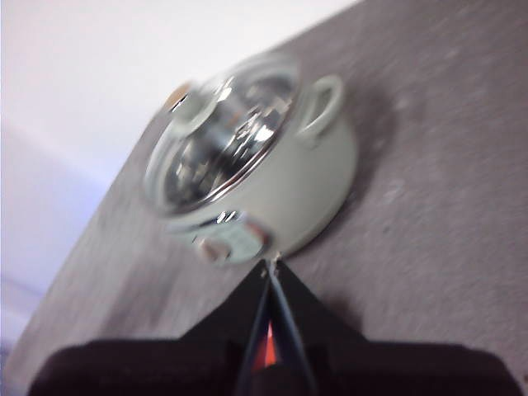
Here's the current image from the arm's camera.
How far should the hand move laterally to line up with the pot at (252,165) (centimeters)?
left by 1.6 cm
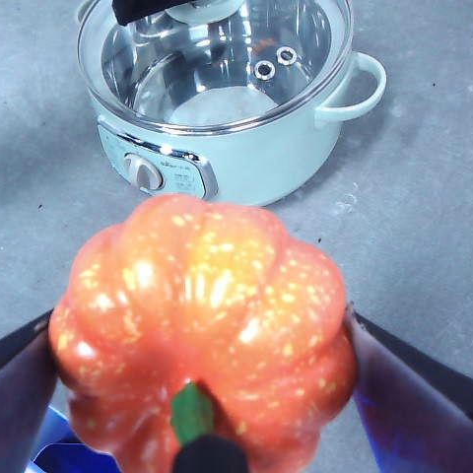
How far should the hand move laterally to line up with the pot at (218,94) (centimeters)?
right by 1.9 cm
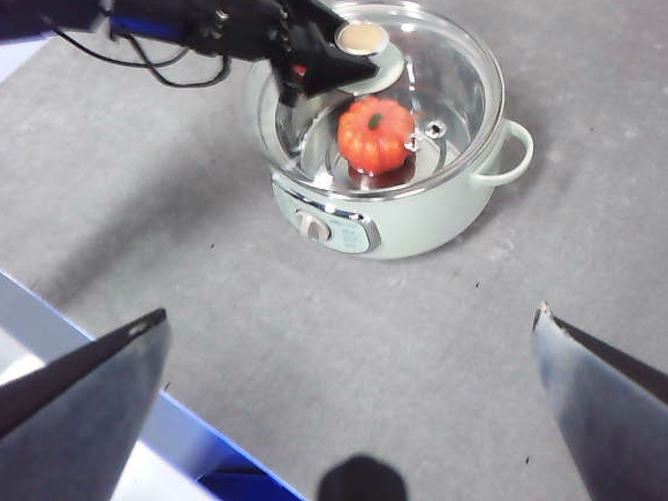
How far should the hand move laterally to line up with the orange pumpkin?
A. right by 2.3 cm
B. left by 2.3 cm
A
